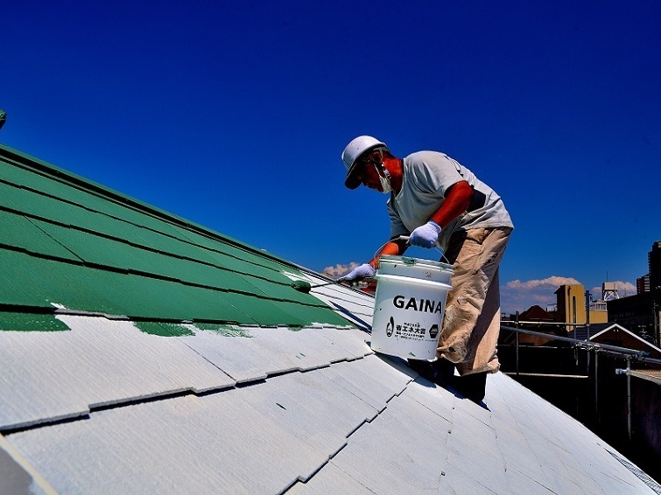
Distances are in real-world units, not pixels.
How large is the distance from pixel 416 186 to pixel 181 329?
1953 mm

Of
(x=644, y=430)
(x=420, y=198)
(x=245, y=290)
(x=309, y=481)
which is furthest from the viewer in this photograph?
(x=644, y=430)

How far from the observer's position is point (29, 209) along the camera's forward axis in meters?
1.69

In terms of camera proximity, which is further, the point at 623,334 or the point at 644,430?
the point at 623,334

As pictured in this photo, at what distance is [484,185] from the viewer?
3.17 meters

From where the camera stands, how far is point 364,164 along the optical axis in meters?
3.16

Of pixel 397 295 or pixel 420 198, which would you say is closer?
pixel 397 295

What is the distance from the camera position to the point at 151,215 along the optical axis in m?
3.11

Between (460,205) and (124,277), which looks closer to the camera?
(124,277)

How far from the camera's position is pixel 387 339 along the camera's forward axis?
2.64 meters

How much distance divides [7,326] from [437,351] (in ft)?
7.39

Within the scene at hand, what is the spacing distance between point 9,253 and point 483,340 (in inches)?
99.9

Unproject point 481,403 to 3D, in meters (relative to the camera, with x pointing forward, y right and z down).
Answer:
(3.04, 0.91, 0.95)

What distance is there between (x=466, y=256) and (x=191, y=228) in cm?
187

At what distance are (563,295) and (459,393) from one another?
19.2 metres

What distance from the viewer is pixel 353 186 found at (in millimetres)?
3324

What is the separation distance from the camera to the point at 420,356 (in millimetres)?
2628

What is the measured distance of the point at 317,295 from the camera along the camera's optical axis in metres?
3.84

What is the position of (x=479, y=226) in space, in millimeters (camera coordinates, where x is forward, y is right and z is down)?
(3059, 907, -131)

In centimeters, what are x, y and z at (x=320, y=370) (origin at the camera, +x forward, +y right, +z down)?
(185, -3, 45)

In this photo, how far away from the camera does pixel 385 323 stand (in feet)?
8.62

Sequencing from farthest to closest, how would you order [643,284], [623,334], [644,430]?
[643,284] → [623,334] → [644,430]

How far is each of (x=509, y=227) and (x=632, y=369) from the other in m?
9.06
